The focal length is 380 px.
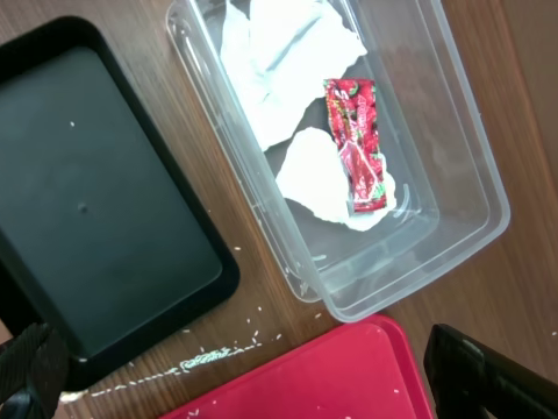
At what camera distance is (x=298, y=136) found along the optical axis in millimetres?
372

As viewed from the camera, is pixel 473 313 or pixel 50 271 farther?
pixel 473 313

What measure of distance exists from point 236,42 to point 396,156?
0.678 feet

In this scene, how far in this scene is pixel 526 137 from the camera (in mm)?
480

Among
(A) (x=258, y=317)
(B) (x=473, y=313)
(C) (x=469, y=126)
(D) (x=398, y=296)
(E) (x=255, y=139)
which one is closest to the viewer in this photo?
(E) (x=255, y=139)

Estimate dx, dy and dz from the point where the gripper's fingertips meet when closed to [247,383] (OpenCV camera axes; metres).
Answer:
(-0.024, 0.146, 0.292)

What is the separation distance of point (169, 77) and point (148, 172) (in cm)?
9.2

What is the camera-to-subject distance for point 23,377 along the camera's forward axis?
74mm

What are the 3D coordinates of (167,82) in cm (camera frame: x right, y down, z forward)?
(-10.4, -11.9, 34.6)

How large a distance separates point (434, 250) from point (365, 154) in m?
0.111

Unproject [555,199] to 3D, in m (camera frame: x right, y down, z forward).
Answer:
(0.343, -0.012, 0.499)

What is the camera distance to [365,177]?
38.1cm

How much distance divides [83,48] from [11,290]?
22.3 centimetres

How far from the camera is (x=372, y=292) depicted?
32.4 cm

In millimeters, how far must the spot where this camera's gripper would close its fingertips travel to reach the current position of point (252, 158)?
274

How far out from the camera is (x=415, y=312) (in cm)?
44.8

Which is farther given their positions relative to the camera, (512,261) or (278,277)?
(512,261)

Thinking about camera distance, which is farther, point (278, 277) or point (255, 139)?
point (278, 277)

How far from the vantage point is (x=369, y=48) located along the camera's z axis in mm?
397

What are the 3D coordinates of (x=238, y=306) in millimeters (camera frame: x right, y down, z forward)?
(-41, 99, 381)

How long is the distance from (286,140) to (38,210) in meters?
0.237

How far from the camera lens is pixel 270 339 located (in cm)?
39.4

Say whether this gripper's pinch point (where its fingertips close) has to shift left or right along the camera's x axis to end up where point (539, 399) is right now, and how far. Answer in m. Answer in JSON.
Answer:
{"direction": "right", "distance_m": 0.051}

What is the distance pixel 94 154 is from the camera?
0.329 m

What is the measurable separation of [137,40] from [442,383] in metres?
0.355

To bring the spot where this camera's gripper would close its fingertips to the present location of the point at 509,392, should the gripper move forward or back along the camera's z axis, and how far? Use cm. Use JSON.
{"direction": "back", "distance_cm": 2.6}

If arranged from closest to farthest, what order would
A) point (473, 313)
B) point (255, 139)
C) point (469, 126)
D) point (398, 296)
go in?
point (255, 139), point (398, 296), point (469, 126), point (473, 313)
